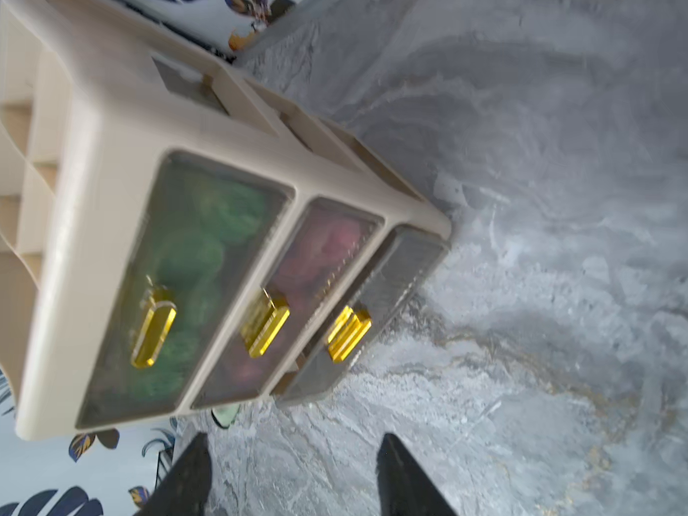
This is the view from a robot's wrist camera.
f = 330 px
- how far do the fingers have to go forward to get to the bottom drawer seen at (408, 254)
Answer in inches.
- Still 5.9 in.
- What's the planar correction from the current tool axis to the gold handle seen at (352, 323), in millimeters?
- Shift 41 mm to the right and 63 mm down.
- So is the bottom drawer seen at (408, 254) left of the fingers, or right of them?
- From what I can see, right.
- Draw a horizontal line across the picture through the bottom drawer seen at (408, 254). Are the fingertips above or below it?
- The fingertips appear below the bottom drawer seen at (408, 254) in the picture.
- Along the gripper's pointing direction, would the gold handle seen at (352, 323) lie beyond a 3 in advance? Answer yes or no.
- Yes
